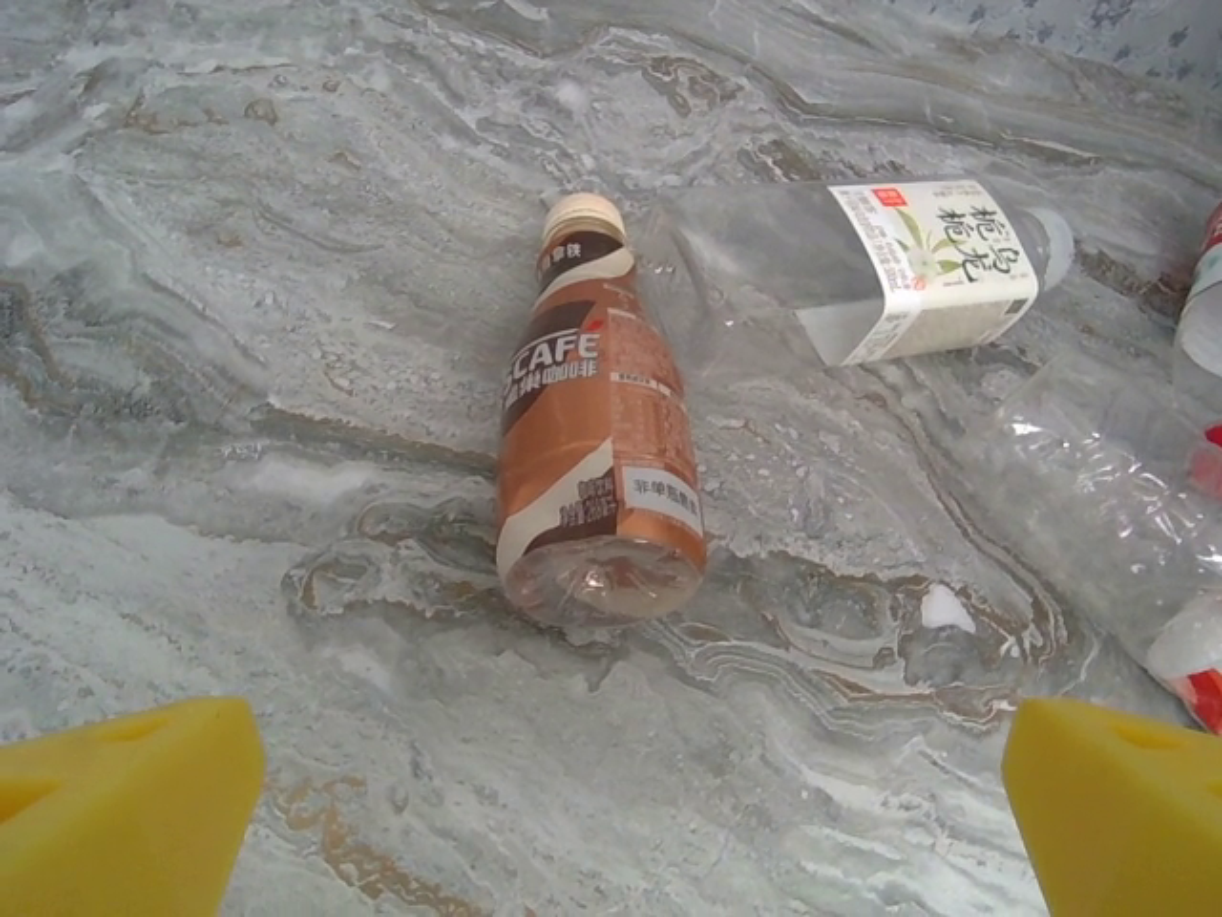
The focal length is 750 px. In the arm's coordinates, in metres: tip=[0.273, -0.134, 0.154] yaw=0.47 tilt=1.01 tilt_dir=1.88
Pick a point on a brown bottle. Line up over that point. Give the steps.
Brown bottle: pixel (600, 545)
Spot straight below the gripper: (510, 835)
Offset right in the image ~ 0.011 m
Offset up in the image ~ 0.062 m
Image right, in the arm's axes = (cos(yaw), sin(yaw)) = (cos(0.47), sin(0.47)) = (0.892, 0.453)
Image up, in the arm's axes = (-sin(yaw), cos(yaw)) = (-0.453, 0.892)
Move = offset right * image right + offset up * image up = 0.011 * (0.892, 0.453) + 0.062 * (-0.453, 0.892) = (-0.018, 0.060) m
Target = tip + move = (0.273, -0.134) + (-0.018, 0.060) = (0.255, -0.074) m
Distance to move = sqrt((-0.018)**2 + 0.060**2) = 0.063 m
Lined up already (within 0.02 m)? 0.063 >= 0.02, so no
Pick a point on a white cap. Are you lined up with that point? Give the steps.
White cap: pixel (1054, 224)
Spot straight below the gripper: (510, 835)
Offset right in the image ~ 0.214 m
Offset up in the image ~ 0.241 m
Image right, in the arm's axes = (cos(yaw), sin(yaw)) = (cos(0.47), sin(0.47)) = (0.892, 0.453)
Image up, in the arm's axes = (-sin(yaw), cos(yaw)) = (-0.453, 0.892)
Move = offset right * image right + offset up * image up = 0.214 * (0.892, 0.453) + 0.241 * (-0.453, 0.892) = (0.082, 0.312) m
Target = tip + move = (0.273, -0.134) + (0.082, 0.312) = (0.355, 0.178) m
Distance to move = sqrt(0.082**2 + 0.312**2) = 0.323 m
Lined up (within 0.02 m)? 0.323 >= 0.02, so no
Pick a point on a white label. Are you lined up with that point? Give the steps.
White label: pixel (957, 276)
Spot straight below the gripper: (510, 835)
Offset right in the image ~ 0.151 m
Offset up in the image ~ 0.194 m
Image right, in the arm's axes = (cos(yaw), sin(yaw)) = (cos(0.47), sin(0.47)) = (0.892, 0.453)
Image up, in the arm's axes = (-sin(yaw), cos(yaw)) = (-0.453, 0.892)
Move = offset right * image right + offset up * image up = 0.151 * (0.892, 0.453) + 0.194 * (-0.453, 0.892) = (0.047, 0.241) m
Target = tip + move = (0.273, -0.134) + (0.047, 0.241) = (0.320, 0.107) m
Distance to move = sqrt(0.047**2 + 0.241**2) = 0.246 m
Lined up (within 0.02 m)? 0.246 >= 0.02, so no
